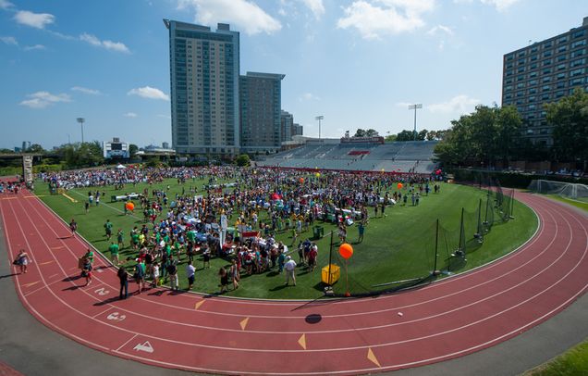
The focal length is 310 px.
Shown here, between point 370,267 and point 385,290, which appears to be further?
point 370,267

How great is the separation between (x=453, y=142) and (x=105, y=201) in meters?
62.7

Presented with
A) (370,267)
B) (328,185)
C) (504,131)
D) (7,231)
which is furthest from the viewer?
(504,131)

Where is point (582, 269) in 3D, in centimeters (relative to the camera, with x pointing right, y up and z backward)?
(1403, -397, -1517)

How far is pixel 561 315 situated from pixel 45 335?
17562 millimetres

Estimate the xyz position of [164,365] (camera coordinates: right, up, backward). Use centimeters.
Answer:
(-360, -490, -865)

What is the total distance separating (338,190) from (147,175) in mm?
38685

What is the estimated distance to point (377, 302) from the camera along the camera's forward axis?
39.4 ft

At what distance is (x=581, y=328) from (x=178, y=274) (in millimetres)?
15676

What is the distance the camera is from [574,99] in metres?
48.4

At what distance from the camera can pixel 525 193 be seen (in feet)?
137

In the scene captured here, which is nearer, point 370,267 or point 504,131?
point 370,267

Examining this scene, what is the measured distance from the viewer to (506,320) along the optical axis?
10.8 metres

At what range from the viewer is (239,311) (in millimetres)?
11352

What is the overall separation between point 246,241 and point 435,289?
958 centimetres

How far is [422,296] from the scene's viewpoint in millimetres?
12422

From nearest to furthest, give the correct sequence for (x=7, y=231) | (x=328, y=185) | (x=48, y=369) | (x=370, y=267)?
(x=48, y=369), (x=370, y=267), (x=7, y=231), (x=328, y=185)

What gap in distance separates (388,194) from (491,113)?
37894mm

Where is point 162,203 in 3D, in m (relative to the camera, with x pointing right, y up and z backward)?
(-13.90, -1.61, -32.97)

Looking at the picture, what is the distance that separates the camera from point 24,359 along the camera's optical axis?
8875mm

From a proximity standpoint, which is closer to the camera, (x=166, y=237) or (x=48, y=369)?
(x=48, y=369)

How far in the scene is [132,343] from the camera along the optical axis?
962 cm

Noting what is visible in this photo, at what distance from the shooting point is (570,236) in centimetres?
2058
